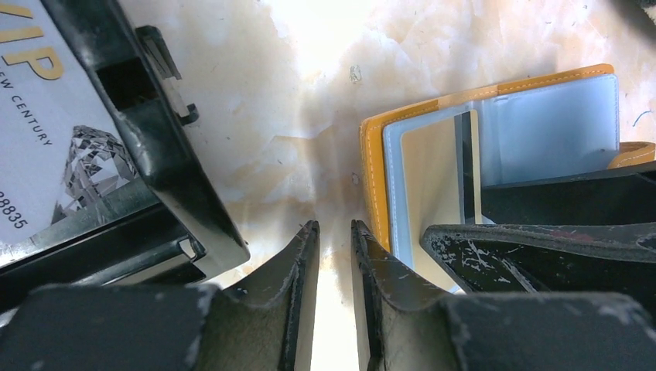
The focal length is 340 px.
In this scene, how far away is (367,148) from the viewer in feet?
0.422

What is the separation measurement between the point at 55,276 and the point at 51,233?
31 mm

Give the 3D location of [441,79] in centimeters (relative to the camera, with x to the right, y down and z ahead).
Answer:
(5.3, -5.2, 16.4)

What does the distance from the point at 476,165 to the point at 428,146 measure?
0.038 meters

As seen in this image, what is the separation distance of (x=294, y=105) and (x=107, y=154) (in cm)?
7.1

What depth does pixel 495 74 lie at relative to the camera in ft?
0.573

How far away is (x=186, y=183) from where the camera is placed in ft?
0.203

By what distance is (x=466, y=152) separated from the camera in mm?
159

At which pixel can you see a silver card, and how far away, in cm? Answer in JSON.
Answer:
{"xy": [46, 116], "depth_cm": 9.3}

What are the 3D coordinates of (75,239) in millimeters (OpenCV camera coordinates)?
(-92, 19, 118)

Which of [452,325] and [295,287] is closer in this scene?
[452,325]

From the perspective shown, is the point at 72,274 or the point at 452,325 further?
the point at 72,274

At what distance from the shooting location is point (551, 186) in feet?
0.488

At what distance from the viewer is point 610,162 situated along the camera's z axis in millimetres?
159

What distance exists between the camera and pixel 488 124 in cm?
16.6

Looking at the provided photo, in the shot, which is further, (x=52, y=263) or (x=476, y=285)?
(x=476, y=285)

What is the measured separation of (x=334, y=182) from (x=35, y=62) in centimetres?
10.8

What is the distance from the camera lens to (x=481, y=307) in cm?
3.4
